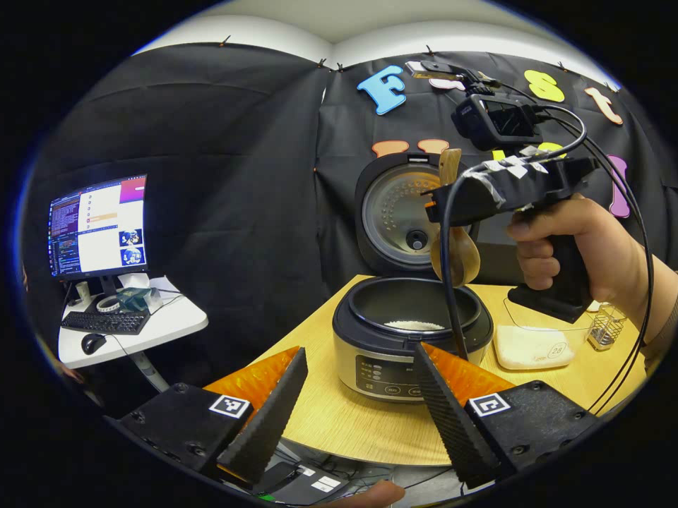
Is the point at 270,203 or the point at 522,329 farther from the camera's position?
the point at 270,203

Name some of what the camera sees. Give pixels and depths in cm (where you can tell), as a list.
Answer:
- chopstick holder (606, 328)
- open rice cooker (412, 331): 20.8 cm
- wall (224, 155): 68.2 cm
- table (352, 416): 22.8 cm

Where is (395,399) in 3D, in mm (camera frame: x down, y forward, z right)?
(211, 221, 66)

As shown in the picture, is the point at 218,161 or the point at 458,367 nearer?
the point at 458,367

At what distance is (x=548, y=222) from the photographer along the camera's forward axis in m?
0.098

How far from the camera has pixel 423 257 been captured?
36.6cm

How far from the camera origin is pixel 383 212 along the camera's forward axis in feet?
1.198

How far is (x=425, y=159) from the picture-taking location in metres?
0.292

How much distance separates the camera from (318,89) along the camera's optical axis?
2.756 feet

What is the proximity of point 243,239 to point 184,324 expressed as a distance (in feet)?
1.555

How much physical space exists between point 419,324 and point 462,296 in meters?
0.099

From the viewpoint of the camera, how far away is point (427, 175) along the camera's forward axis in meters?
0.307

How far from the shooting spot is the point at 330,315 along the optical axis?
545 mm

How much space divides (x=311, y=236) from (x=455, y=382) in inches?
37.12

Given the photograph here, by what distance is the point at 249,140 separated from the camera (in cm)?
72.7

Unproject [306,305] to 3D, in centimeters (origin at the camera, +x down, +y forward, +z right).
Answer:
(28.0, 103.7, -16.0)

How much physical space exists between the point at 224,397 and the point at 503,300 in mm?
741

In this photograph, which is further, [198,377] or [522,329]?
[198,377]
